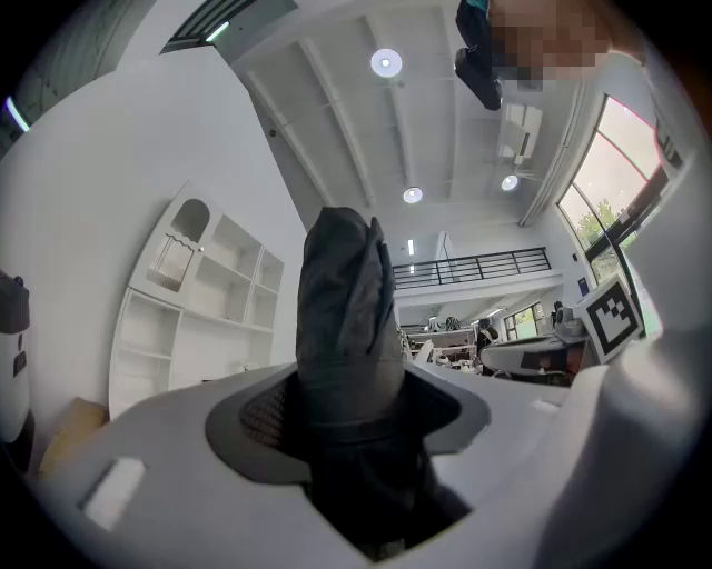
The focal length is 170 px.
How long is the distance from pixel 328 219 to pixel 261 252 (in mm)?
1315

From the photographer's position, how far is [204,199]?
74.6 centimetres

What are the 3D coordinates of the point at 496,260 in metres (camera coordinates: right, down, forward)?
(4.205, -0.582, 3.896)

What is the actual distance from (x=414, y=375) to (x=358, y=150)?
5891 mm

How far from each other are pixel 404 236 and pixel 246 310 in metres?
6.238

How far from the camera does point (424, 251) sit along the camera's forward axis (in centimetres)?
637.0

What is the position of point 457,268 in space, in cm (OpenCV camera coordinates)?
(327.3, -37.9, 458.2)

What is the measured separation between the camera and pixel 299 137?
3944mm

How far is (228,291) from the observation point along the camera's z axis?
44.16 inches

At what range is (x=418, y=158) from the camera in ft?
14.188

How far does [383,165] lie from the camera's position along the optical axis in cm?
475.6

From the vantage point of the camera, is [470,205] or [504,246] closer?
[504,246]

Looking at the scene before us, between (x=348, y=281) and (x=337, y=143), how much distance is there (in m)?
5.841

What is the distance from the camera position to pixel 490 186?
14.628 feet

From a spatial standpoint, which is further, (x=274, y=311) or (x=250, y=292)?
(x=274, y=311)

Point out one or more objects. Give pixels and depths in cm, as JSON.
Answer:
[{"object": "umbrella", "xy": [344, 322], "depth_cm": 8.1}]

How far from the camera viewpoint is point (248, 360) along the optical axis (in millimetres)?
1021

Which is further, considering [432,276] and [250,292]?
[432,276]
